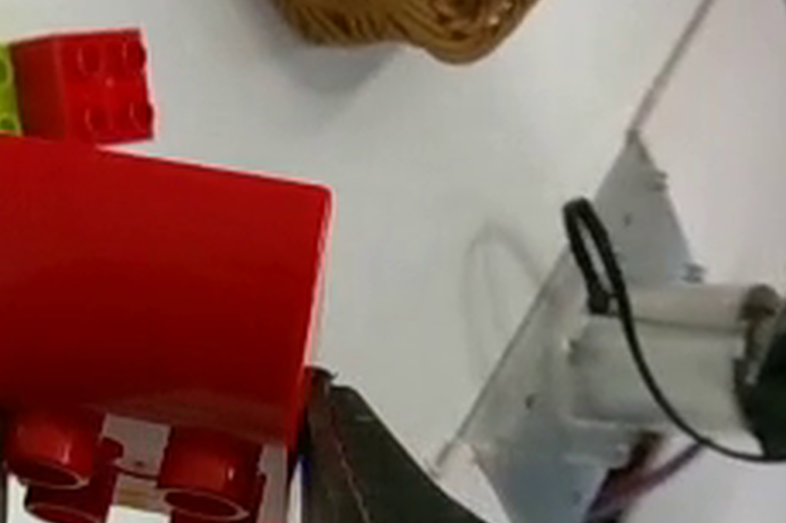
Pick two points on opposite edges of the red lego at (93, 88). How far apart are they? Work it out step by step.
Physical span ≈ 3.4 cm
Edge pixels: (18, 95), (144, 84)
Span in the image = √((144 - 18)² + (95 - 84)²) = 126 px
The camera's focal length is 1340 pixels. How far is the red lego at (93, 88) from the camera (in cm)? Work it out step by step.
Depth = focal length × physical span / span in the image = 1340 × 3.4 / 126 = 36.2 cm
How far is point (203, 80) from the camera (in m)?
0.440
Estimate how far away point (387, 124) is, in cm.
51.1
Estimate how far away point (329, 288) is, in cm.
48.3
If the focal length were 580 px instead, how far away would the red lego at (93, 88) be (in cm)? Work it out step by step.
Depth = focal length × physical span / span in the image = 580 × 3.4 / 126 = 15.7 cm
